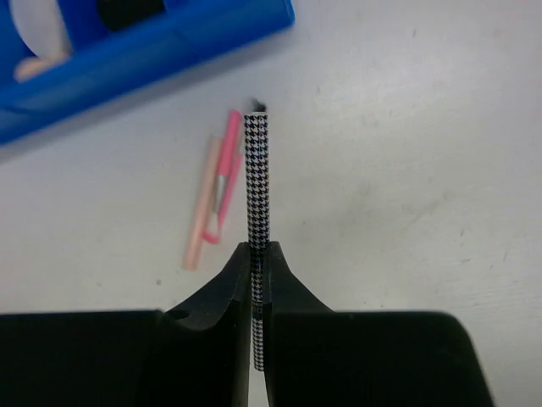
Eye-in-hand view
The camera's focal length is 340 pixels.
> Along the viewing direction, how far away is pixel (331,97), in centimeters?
28.3 centimeters
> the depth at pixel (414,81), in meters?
0.270 meters
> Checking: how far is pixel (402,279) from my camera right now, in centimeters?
29.2 centimeters
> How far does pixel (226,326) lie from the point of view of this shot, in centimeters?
5.9 centimeters
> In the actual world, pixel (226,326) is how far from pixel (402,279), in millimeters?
267 millimeters
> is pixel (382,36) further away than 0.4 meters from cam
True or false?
False
